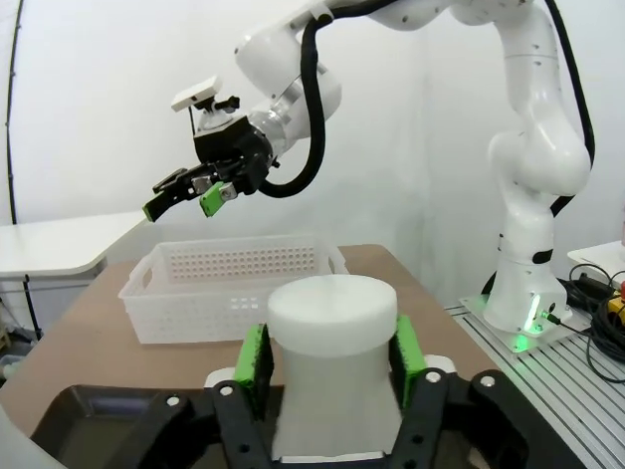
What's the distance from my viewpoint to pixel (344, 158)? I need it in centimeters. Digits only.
129.1

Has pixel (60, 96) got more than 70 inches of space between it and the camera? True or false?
False.

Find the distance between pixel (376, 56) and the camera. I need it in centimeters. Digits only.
118.9

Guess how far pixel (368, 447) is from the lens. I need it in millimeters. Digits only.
129

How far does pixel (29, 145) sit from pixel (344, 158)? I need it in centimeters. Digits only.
136.2

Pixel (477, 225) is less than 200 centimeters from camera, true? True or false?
True.

